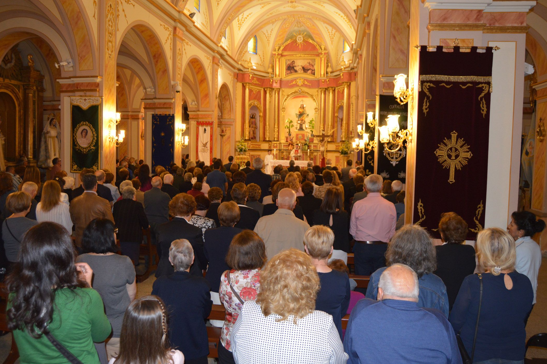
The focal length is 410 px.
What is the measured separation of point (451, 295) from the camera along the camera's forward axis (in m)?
3.53

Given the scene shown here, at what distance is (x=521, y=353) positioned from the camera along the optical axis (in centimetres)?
284

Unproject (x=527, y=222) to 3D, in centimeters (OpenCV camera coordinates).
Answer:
(240, 38, 388)

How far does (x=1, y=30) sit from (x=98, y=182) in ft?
24.5

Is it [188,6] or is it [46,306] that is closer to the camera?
[46,306]

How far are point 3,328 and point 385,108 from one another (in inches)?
328

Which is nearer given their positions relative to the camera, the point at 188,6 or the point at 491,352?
the point at 491,352

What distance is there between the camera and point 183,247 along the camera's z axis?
3.02 metres

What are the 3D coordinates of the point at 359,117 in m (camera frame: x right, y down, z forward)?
(3.48, -2.62, 16.68)

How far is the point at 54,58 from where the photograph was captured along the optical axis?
15800 millimetres

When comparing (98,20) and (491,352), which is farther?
(98,20)

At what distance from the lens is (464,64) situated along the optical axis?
17.2 feet

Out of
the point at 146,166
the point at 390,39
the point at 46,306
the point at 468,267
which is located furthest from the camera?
the point at 390,39

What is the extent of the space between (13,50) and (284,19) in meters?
16.8

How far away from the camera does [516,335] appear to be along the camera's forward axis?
2.80 metres

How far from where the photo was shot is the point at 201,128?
66.4 feet

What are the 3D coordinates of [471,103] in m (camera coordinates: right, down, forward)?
(2.55, -1.01, 5.28)

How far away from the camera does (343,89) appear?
2628 cm

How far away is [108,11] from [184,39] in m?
5.74

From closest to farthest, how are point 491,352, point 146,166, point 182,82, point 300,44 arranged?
point 491,352 < point 146,166 < point 182,82 < point 300,44

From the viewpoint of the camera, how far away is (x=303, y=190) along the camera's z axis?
6600 millimetres

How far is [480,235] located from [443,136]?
8.91ft

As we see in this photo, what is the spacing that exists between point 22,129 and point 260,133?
15.4 meters
